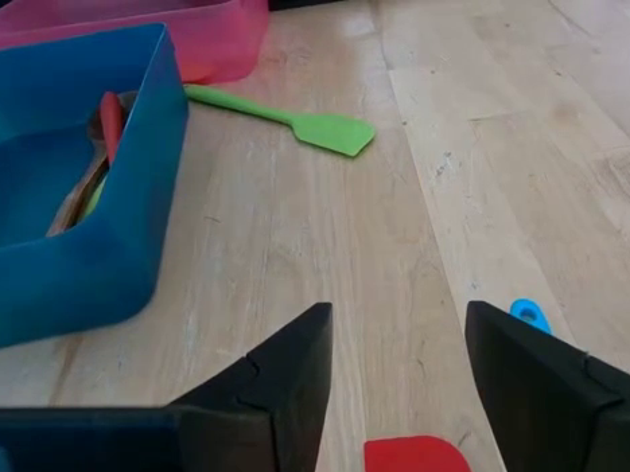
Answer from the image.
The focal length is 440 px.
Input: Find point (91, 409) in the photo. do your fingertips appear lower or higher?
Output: higher
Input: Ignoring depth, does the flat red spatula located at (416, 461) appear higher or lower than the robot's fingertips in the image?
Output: lower
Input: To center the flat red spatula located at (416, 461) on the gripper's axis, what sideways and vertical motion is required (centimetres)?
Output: 1.1 right and 7.4 down
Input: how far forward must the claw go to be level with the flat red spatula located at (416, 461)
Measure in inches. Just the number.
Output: 1.0
